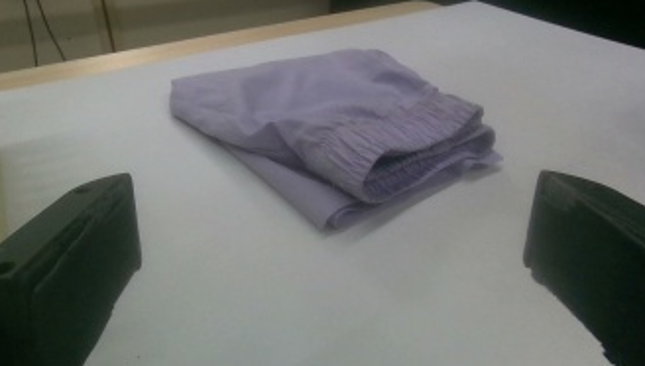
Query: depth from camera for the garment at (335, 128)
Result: Around 0.244 m.
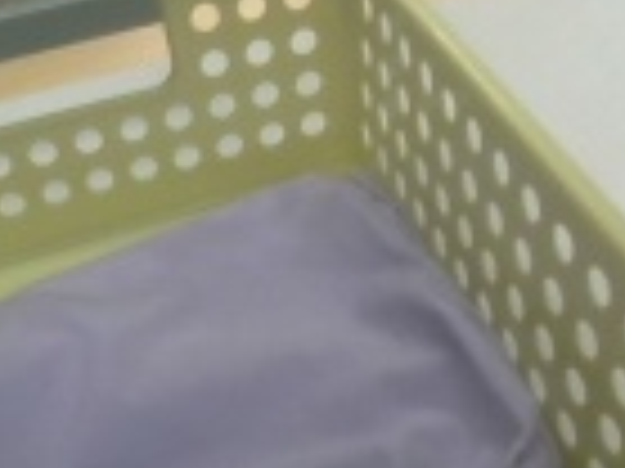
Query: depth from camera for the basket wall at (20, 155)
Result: Around 0.307 m.
